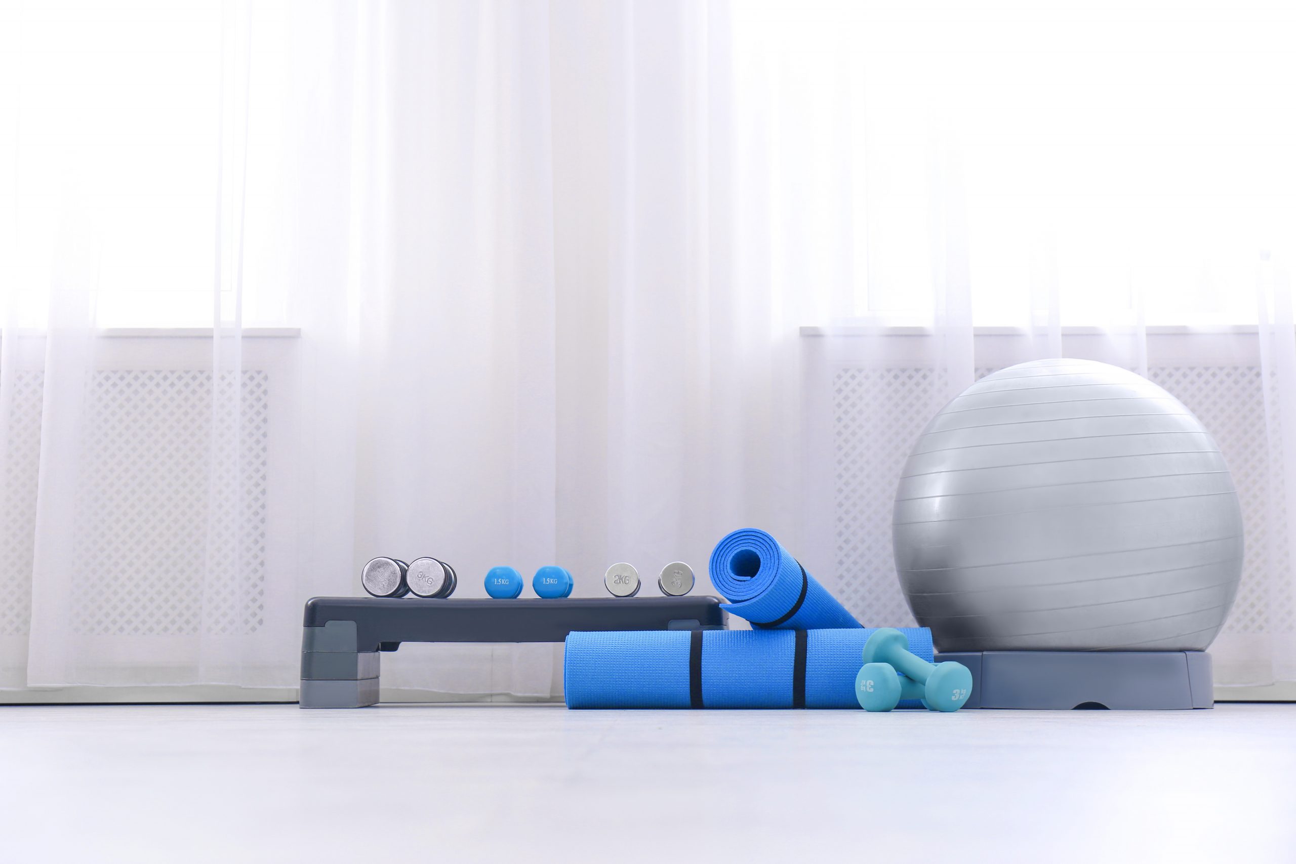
> Can u tell how long the aerobic step platform at [459, 619] is
Roughly 0.75 m.
> Can u tell how long the rolled blue yoga mat at [721, 667] is
Roughly 0.62 m.
> Determine the physical width of the gray exercise ball at [1067, 516].
roughly 0.59 m
> Estimate the distance from the camera to the gray exercise ball at [1067, 516].
2.40 m or so.
